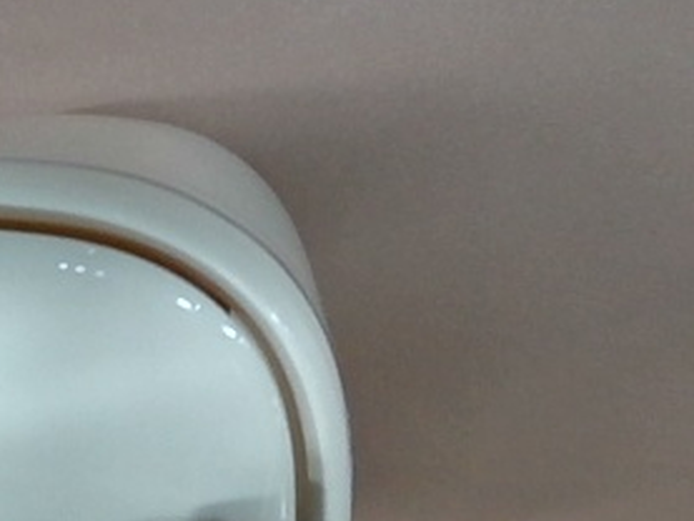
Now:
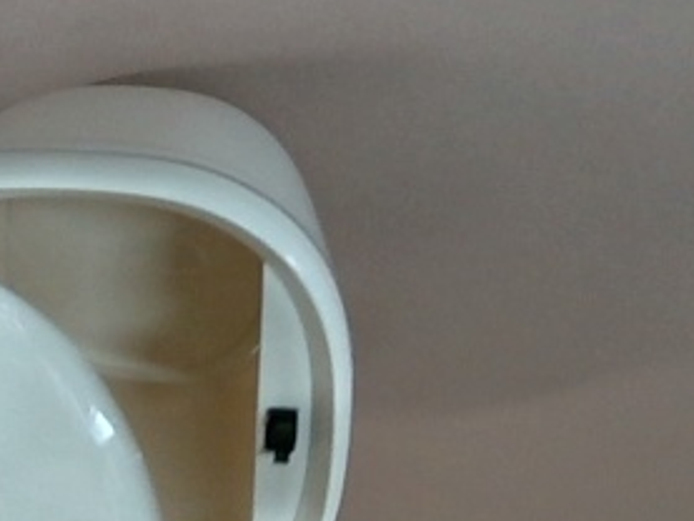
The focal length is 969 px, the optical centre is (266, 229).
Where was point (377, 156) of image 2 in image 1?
[390, 213]
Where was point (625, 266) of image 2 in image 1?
[688, 352]
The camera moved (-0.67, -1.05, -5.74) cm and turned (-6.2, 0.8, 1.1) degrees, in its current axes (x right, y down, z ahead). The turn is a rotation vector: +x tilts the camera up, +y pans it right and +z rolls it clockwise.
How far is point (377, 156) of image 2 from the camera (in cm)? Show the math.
Match in image 1: (390, 213)
Lens distortion: small
With the camera's turn undone = (390, 213) rotated by (6.2, -0.8, -1.1) degrees = (376, 105)
Shift in y = 105 - 156 = -51 px
Pixels from centre = 105 - 229 = -124 px
Depth = (focal length × move down - pixels from centre × move ahead) / shift = (969 × (-1.05) - (-124) × (-5.74)) / (-51) = (-1017.45 - 711.76) / (-51) = -1729.21 / (-51) = 33.9 cm
